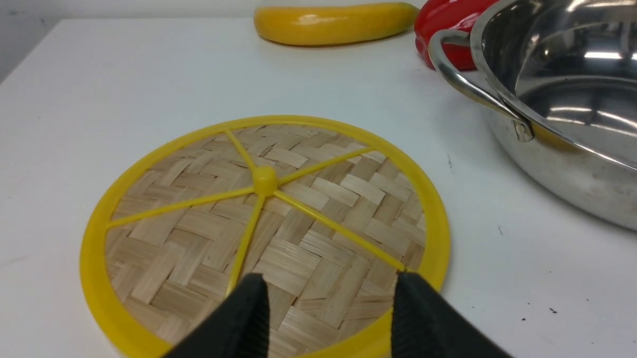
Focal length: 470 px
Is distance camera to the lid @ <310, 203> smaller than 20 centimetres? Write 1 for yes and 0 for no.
0
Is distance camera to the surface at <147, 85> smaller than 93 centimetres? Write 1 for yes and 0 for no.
1
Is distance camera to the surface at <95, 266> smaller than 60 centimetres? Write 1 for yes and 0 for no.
1
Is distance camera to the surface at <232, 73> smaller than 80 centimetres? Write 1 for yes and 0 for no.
1
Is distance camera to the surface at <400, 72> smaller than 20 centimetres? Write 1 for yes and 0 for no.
0
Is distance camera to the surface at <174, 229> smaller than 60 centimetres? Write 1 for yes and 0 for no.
1
